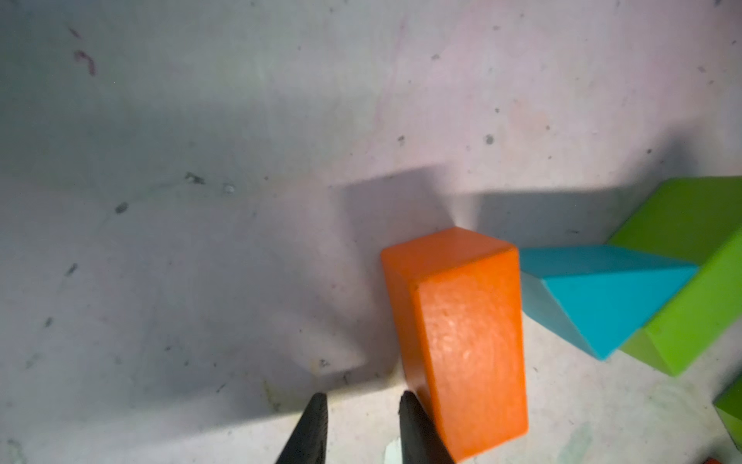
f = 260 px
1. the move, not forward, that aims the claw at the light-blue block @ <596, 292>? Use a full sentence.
For the TCP to aim directly at the light-blue block @ <596, 292>, the required in-plane correction is 2.6 in right and 1.7 in up.
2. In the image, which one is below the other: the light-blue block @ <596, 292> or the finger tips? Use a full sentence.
The finger tips appear below the light-blue block @ <596, 292> in the image.
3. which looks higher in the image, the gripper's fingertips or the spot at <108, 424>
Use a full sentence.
In the image, the gripper's fingertips appear higher than the spot at <108, 424>.
